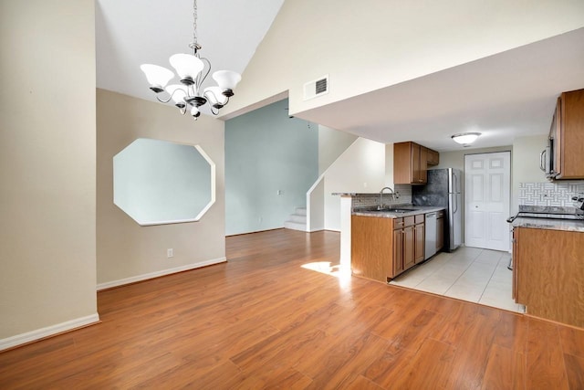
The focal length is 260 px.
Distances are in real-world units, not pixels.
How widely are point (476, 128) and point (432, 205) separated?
195 cm

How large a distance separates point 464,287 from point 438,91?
238 centimetres

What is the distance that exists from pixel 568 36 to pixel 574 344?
2246 millimetres

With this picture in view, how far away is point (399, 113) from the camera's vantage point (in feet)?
9.73

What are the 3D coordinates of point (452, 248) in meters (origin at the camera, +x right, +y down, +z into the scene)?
(3.06, 1.03, 4.89)

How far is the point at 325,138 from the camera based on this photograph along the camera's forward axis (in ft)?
28.2

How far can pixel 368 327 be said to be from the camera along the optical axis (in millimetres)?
2248

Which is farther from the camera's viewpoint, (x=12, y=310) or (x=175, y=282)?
(x=175, y=282)

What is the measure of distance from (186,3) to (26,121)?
6.12 feet

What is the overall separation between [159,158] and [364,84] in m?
4.54

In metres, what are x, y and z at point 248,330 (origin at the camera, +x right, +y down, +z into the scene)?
(-0.37, 1.16, 2.20)

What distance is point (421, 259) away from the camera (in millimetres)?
3959

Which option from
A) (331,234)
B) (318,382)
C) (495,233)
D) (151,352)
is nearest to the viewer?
(318,382)

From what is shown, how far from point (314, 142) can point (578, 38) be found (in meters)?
7.38

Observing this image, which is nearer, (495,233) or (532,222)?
(532,222)

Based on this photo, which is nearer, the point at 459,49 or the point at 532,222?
the point at 459,49

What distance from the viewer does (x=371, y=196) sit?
13.8 feet

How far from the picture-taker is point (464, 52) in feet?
5.93

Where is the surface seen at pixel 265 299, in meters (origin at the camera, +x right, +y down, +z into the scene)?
(-0.30, 1.16, 2.85)

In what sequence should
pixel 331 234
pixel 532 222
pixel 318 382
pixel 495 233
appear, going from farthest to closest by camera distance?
pixel 331 234 > pixel 495 233 > pixel 532 222 > pixel 318 382

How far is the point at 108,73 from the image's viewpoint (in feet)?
9.62

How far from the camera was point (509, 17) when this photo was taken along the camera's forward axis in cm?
166

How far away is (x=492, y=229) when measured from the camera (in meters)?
5.06
